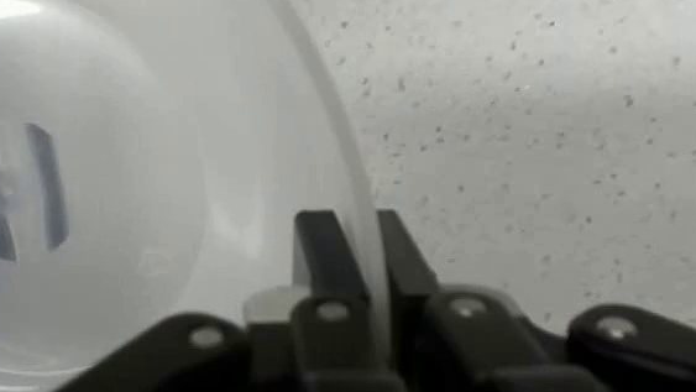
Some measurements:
ok so the spot at 530,188 and the spot at 338,379, which one is further away from the camera in this shot
A: the spot at 530,188 B: the spot at 338,379
A

If I drew a straight line from the spot at 338,379 to the spot at 596,64, how long would it be?
A: 0.263 metres B: 0.179 metres C: 0.387 metres D: 0.569 metres
A

What's the distance from my viewpoint to the spot at 626,280?
A: 0.370 metres B: 0.654 metres C: 0.210 metres
A

Please report the distance between the lens and the spot at 553,223.
A: 1.873 metres B: 1.081 metres C: 0.360 metres D: 0.624 metres
C

distance from camera to the spot at 93,135?
A: 0.219 metres B: 0.106 metres
A

What depth does the camera see the spot at 383,72 at?
A: 0.335 metres B: 0.625 metres
A

